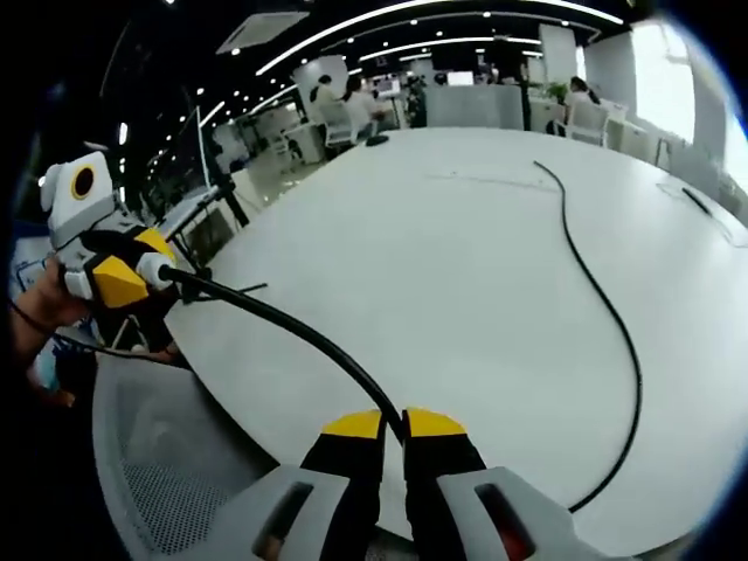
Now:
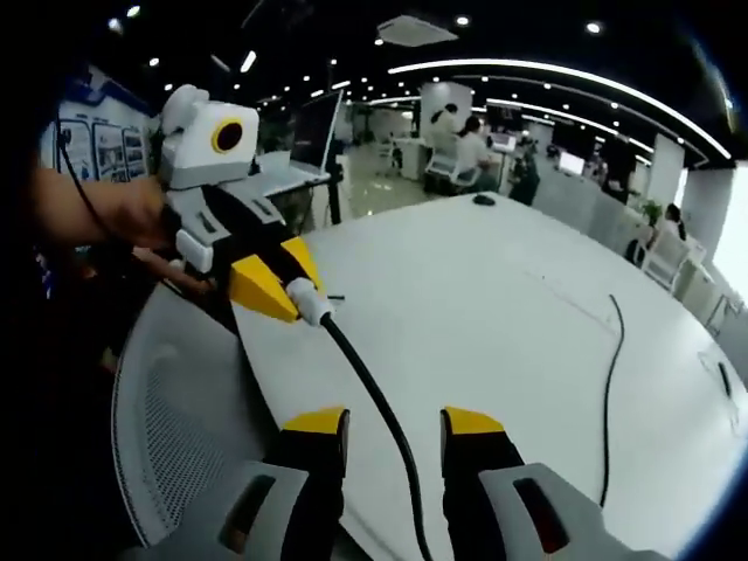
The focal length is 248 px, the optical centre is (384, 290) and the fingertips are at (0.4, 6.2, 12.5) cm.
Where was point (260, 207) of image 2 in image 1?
[122, 225]
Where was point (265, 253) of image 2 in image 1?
[120, 250]
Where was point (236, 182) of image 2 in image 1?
[105, 219]
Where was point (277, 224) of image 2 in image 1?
[135, 229]
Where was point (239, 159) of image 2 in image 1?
[100, 197]
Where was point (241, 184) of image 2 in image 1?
[109, 218]
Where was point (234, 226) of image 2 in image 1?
[100, 247]
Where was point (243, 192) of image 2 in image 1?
[111, 222]
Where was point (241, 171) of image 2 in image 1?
[106, 207]
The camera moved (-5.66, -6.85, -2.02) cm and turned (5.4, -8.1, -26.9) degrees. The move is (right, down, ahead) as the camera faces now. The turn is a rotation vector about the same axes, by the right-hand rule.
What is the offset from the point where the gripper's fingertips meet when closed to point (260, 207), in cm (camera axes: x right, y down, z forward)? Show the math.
Match in image 1: (122, 225)
Lens distortion: too large to triangulate
Depth by eye: about 15.5 cm
Right of the camera: about -9.0 cm
Down from the camera: about -6.0 cm
Offset = (right, down, depth) - fingertips = (-9.0, -6.0, 15.5) - (0.4, 6.2, 12.5) = (-9.4, -12.2, 3.0) cm
Would the fingertips close on that exact spot? no
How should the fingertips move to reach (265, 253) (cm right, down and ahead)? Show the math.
Match in image 1: (120, 250)
Lens distortion: too large to triangulate
Depth by eye: about 15.3 cm
Right of the camera: about -8.1 cm
Down from the camera: about -2.5 cm
Offset = (right, down, depth) - fingertips = (-8.1, -2.5, 15.3) - (0.4, 6.2, 12.5) = (-8.5, -8.7, 2.8) cm
Would the fingertips close on that exact spot? no
